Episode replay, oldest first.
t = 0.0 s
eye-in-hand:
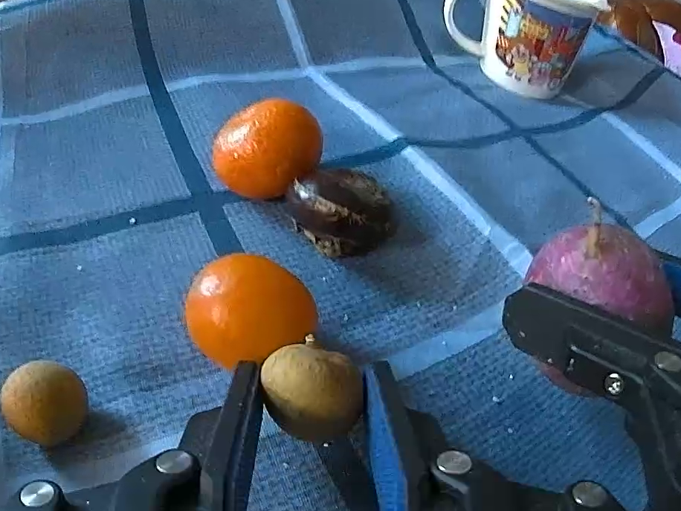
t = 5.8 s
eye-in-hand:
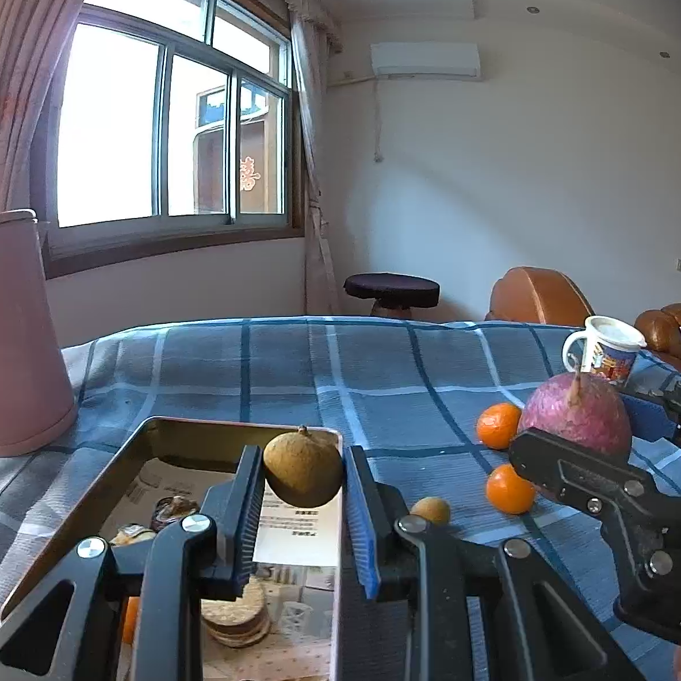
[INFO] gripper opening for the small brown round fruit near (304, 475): 1.0 inches
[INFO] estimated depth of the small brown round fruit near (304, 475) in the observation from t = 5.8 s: 4.1 inches
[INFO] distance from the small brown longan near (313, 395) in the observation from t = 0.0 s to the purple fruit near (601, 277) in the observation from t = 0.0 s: 3.1 inches
